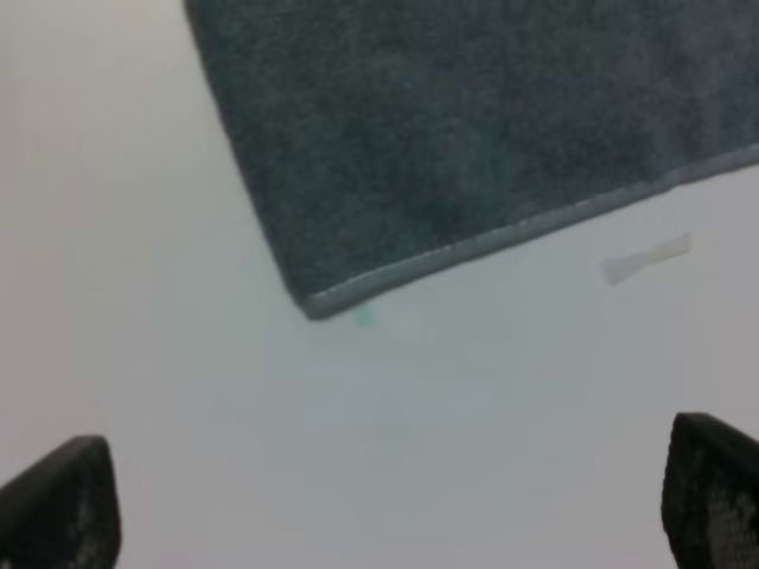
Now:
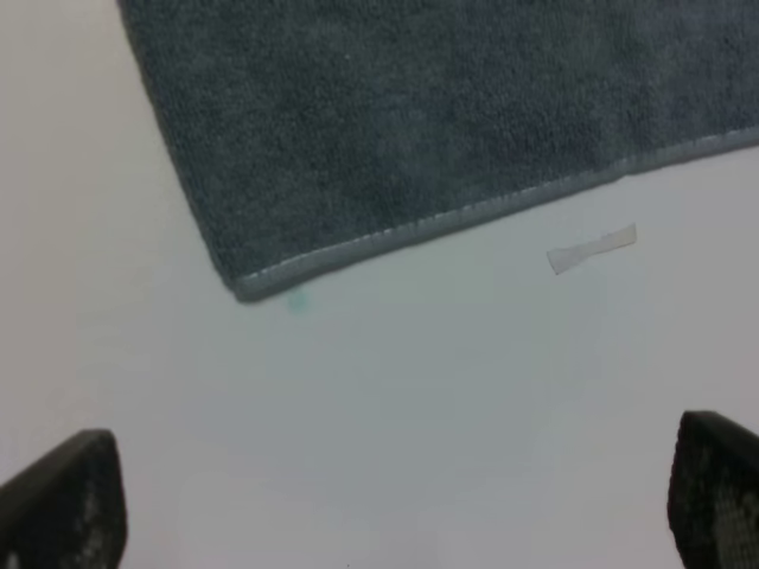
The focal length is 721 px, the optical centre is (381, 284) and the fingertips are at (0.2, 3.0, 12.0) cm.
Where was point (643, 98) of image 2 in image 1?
[693, 110]
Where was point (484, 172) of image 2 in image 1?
[538, 188]
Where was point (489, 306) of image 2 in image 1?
[546, 317]
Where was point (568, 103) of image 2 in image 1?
[620, 118]
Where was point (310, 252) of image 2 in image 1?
[374, 270]
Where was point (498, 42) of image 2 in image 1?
[550, 62]
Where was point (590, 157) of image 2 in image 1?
[641, 168]
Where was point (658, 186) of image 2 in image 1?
[710, 195]
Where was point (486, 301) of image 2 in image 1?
[543, 313]
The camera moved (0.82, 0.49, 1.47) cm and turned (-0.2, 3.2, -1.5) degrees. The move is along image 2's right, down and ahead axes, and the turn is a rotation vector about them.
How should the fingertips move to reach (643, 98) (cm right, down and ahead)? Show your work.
Match in image 1: (693, 110)
Lens distortion: small
With the camera's turn undone = (693, 110) rotated by (0.2, -3.2, 1.5) degrees = (651, 119)
Shift in y = 119 − 98 = 21 px
Pixels from centre = 119 − 284 = -165 px
Depth = (focal length × move down − pixels from centre × move ahead) / shift = (721 × 0.49 − (-165) × 1.47) / 21 = (353.29 − (-242.55)) / 21 = 595.84 / 21 = 28.4 cm
Right of the camera ≈ 10.2 cm
Down from the camera ≈ -7.2 cm
From the fingertips = (right, down, depth) − fingertips = (10.2, -7.2, 28.4) − (0.2, 3.0, 12.0) = (10.0, -10.2, 16.4) cm
If I closed now, would that point be between the fingertips? no
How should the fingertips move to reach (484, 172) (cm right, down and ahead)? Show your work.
Match in image 1: (538, 188)
Lens distortion: small
With the camera's turn undone = (538, 188) rotated by (0.2, -3.2, 1.5) degrees = (499, 190)
Shift in y = 190 − 172 = 18 px
Pixels from centre = 190 − 284 = -94 px
Depth = (focal length × move down − pixels from centre × move ahead) / shift = (721 × 0.49 − (-94) × 1.47) / 18 = (353.29 − (-138.18)) / 18 = 491.47 / 18 = 27.3 cm
Right of the camera = (x − centre x) × depth / focal length = (484 − 381) × 27.3 / 721 = 3.9 cm
Down from the camera = (y − centre y) × depth / focal length = (172 − 284) × 27.3 / 721 = -4.2 cm
From the fingertips = (right, down, depth) − fingertips = (3.9, -4.2, 27.3) − (0.2, 3.0, 12.0) = (3.7, -7.2, 15.3) cm
If I closed now, would that point be between the fingertips? no
